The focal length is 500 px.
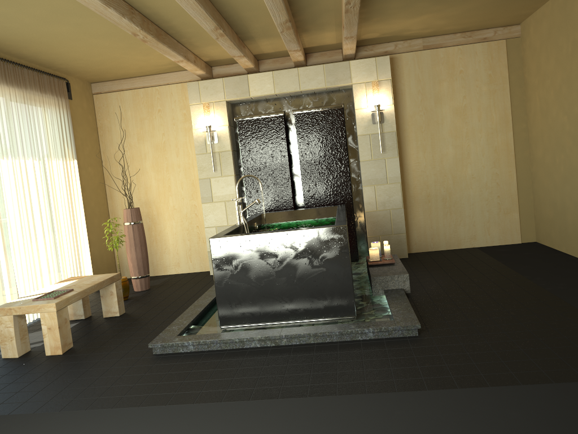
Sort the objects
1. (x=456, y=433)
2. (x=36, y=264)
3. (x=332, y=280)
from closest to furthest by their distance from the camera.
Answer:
(x=456, y=433)
(x=332, y=280)
(x=36, y=264)

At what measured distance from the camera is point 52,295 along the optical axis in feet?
13.3

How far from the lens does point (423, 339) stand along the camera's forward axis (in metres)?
3.29

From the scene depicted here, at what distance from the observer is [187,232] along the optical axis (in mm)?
6693

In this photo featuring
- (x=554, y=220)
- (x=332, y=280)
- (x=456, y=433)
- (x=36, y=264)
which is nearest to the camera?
(x=456, y=433)

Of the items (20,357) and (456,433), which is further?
(20,357)

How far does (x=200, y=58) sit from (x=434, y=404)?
15.9 ft

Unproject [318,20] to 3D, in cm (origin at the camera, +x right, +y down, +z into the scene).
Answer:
(30, -188, 500)

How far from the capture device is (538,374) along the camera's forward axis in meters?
2.60

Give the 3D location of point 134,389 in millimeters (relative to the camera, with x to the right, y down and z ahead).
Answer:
(-923, 1076, 2992)

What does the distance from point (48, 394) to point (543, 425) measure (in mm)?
2724

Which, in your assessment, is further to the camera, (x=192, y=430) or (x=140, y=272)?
(x=140, y=272)

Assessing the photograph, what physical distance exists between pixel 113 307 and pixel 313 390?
9.03ft

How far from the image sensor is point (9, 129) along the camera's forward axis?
15.9 feet

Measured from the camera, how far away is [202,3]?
12.6ft

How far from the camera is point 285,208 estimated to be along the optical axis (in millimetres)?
6215

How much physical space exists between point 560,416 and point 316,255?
1954mm

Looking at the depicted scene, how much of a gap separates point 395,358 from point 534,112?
4.14 m

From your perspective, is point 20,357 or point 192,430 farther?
point 20,357

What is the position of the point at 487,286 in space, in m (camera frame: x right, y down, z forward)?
(1.75, 0.68, 4.41)

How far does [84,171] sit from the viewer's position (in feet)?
20.6

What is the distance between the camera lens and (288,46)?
5274 mm

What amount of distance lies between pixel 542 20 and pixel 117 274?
517cm
